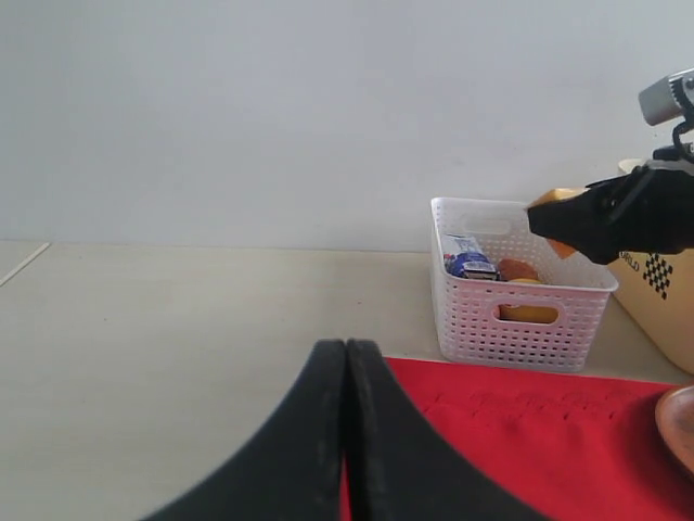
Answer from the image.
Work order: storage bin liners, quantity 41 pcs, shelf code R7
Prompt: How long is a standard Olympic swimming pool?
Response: 50 metres

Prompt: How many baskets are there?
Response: Just one

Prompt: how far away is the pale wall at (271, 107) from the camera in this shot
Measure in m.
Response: 0.626 metres

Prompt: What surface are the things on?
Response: They are on a pale tabletop partly covered by a red cloth.

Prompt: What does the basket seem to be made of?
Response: It seems to be made of plastic.

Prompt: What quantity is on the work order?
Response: 41 pcs

